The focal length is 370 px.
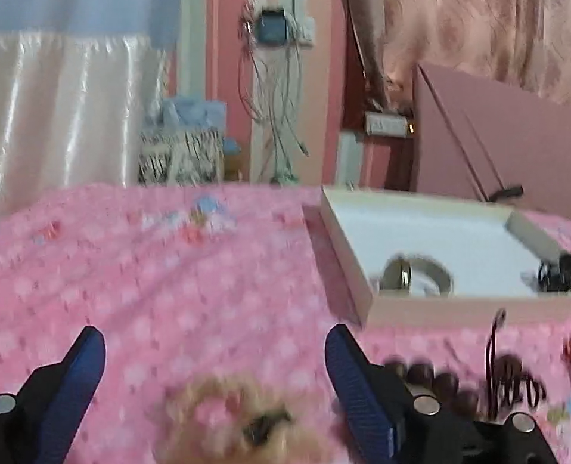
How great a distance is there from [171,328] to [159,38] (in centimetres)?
102.5

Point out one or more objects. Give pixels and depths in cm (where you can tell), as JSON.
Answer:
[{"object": "blurred blond fluffy scrunchie", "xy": [236, 436], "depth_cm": 16.7}, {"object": "white band", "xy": [416, 273]}, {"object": "white tray", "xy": [481, 303], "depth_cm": 27.3}]

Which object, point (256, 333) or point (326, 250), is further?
point (326, 250)

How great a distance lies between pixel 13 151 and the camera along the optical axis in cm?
37.1

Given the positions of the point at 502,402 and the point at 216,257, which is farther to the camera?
the point at 216,257

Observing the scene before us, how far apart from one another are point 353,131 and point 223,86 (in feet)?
1.451

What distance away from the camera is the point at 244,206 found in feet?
1.531

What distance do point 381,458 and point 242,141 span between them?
1149 millimetres

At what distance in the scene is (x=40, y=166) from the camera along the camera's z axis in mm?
447

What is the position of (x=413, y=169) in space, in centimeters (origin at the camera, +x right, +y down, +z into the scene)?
(41.6, -19.6, 112.5)

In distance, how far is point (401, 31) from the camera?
1.039 metres

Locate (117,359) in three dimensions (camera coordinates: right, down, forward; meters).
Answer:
(-0.102, 0.081, 0.204)

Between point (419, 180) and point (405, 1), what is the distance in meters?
0.581

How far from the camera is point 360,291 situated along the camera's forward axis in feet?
0.945

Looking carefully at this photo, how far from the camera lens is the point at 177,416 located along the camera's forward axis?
0.583 feet

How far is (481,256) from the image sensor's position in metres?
0.415

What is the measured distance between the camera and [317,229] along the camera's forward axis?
0.432 metres

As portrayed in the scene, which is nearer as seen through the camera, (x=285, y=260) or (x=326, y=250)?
(x=285, y=260)
